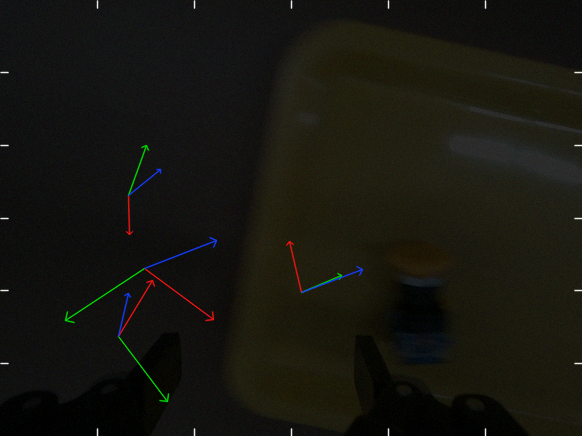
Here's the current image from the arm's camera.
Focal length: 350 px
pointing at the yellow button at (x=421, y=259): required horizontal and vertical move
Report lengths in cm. 9.4 cm right; 2.6 cm up
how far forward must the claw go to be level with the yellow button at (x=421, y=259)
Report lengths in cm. 6.6 cm
